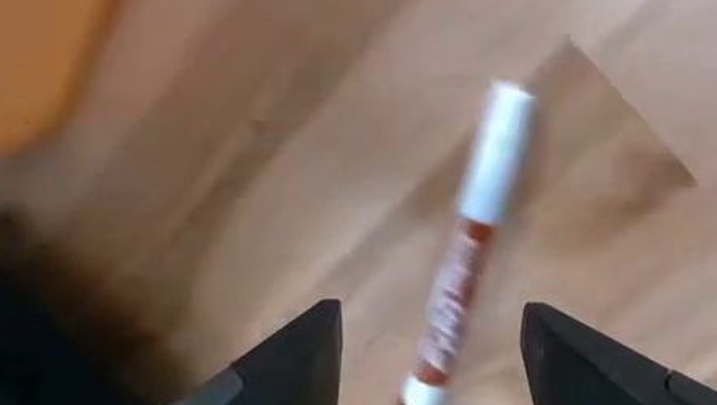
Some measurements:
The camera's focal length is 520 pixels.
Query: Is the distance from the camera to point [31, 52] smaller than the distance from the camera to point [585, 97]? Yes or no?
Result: no
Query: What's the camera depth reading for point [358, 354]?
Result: About 16.4 centimeters from the camera.
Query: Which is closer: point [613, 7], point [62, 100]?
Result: That's point [613, 7].
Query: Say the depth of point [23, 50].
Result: Around 14.8 centimeters.
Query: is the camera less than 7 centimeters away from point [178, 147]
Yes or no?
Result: no
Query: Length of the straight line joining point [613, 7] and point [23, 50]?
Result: 15.0 centimeters
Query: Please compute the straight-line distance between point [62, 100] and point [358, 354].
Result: That's roughly 12.0 centimeters.
